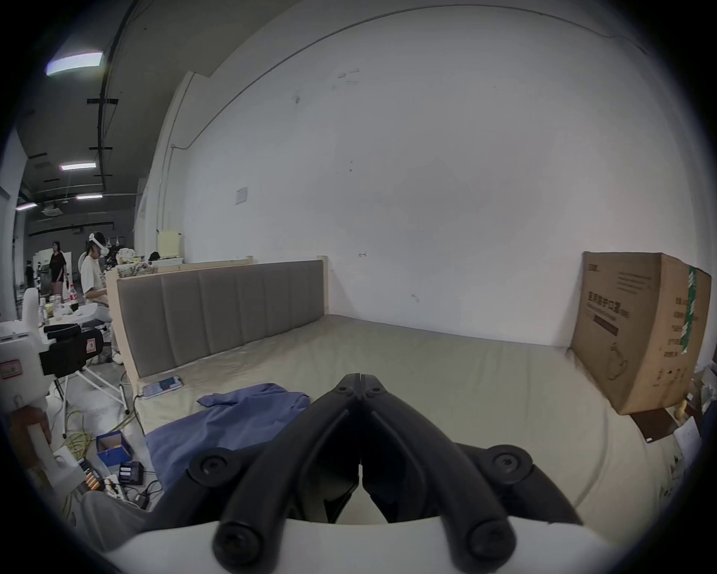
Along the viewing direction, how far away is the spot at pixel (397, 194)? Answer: It's roughly 1.11 m from the lens.
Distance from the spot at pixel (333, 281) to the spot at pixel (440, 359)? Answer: ~0.86 m
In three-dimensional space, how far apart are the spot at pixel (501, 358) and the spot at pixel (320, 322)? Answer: Roughly 0.96 m in a straight line.
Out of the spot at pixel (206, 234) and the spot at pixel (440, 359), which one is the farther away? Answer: The more distant is the spot at pixel (206, 234).
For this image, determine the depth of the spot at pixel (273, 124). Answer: 1.51 m, roughly.
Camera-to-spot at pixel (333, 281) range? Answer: The spot at pixel (333, 281) sits about 1.40 m away.
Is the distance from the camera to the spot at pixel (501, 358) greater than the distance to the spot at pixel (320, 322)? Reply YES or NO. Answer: NO
